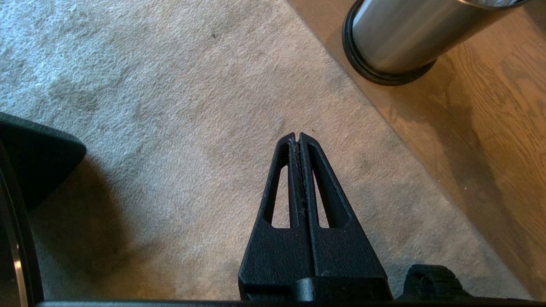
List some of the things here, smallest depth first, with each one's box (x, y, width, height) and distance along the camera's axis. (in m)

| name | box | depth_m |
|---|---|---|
| black plastic object | [0, 113, 86, 97] | 0.499 |
| stainless steel trash can | [343, 0, 185, 85] | 0.521 |
| black plastic object | [342, 0, 94, 86] | 0.631 |
| beige rug | [0, 0, 529, 299] | 0.642 |

